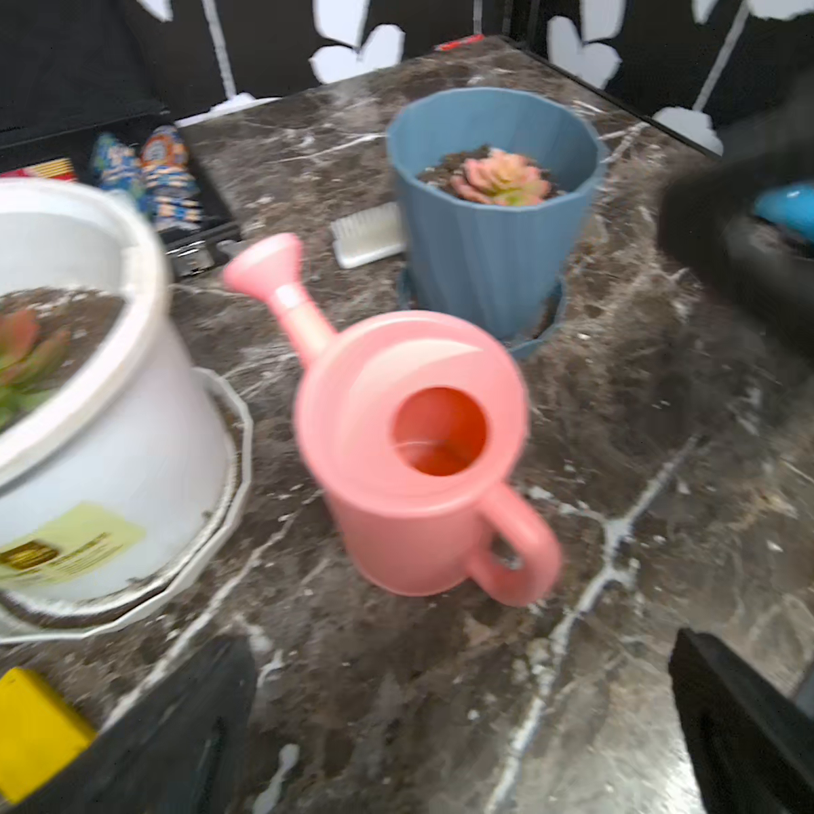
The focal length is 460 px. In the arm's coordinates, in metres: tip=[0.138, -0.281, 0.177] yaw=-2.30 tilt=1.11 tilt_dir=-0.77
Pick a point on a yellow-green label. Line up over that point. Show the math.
Yellow-green label: pixel (89, 535)
Spot straight below the gripper: (437, 712)
Error right in the image ≈ -0.155 m
Error up in the image ≈ 0.057 m
Image right, in the arm's axes = (cos(yaw), sin(yaw)) = (cos(-2.30), sin(-2.30)) = (-0.666, -0.746)
Image up, in the arm's axes = (-sin(yaw), cos(yaw)) = (0.746, -0.666)
Move = error right × image right + error up × image up = -0.155 × (-0.666, -0.746) + 0.057 × (0.746, -0.666) = (0.146, 0.078) m
New position = tip + move = (0.138, -0.281) + (0.146, 0.078) = (0.284, -0.203) m
Length of the move = √(0.146² + 0.078²) = 0.166 m
Lined up before moving (within 0.02 m)? 0.166 ≥ 0.02, so no
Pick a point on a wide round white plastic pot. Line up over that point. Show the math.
Wide round white plastic pot: pixel (121, 448)
Spot straight below the gripper: (437, 712)
Error right in the image ≈ -0.134 m
Error up in the image ≈ 0.080 m
Image right, in the arm's axes = (cos(yaw), sin(yaw)) = (cos(-2.30), sin(-2.30)) = (-0.666, -0.746)
Image up, in the arm's axes = (-sin(yaw), cos(yaw)) = (0.746, -0.666)
Move = error right × image right + error up × image up = -0.134 × (-0.666, -0.746) + 0.080 × (0.746, -0.666) = (0.149, 0.047) m
New position = tip + move = (0.138, -0.281) + (0.149, 0.047) = (0.287, -0.234) m
Length of the move = √(0.149² + 0.047²) = 0.156 m
Lined up before moving (within 0.02 m)? 0.156 ≥ 0.02, so no
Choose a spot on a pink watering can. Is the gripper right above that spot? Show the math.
Pink watering can: pixel (411, 399)
Spot straight below the gripper: (437, 712)
Error right in the image ≈ -0.017 m
Error up in the image ≈ 0.094 m
Image right, in the arm's axes = (cos(yaw), sin(yaw)) = (cos(-2.30), sin(-2.30)) = (-0.666, -0.746)
Image up, in the arm's axes = (-sin(yaw), cos(yaw)) = (0.746, -0.666)
Move = error right × image right + error up × image up = -0.017 × (-0.666, -0.746) + 0.094 × (0.746, -0.666) = (0.081, -0.050) m
New position = tip + move = (0.138, -0.281) + (0.081, -0.050) = (0.219, -0.331) m
Length of the move = √(0.081² + (-0.050)²) = 0.095 m
Lined up (within 0.02 m)? 0.095 ≥ 0.02, so no
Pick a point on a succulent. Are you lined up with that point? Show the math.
Succulent: pixel (501, 179)
Spot straight below the gripper: (437, 712)
Error right in the image ≈ 0.031 m
Error up in the image ≈ 0.267 m
Image right, in the arm's axes = (cos(yaw), sin(yaw)) = (cos(-2.30), sin(-2.30)) = (-0.666, -0.746)
Image up, in the arm's axes = (-sin(yaw), cos(yaw)) = (0.746, -0.666)
Move = error right × image right + error up × image up = 0.031 × (-0.666, -0.746) + 0.267 × (0.746, -0.666) = (0.179, -0.201) m
New position = tip + move = (0.138, -0.281) + (0.179, -0.201) = (0.317, -0.482) m
Length of the move = √(0.179² + (-0.201)²) = 0.269 m
Lined up (within 0.02 m)? 0.269 ≥ 0.02, so no
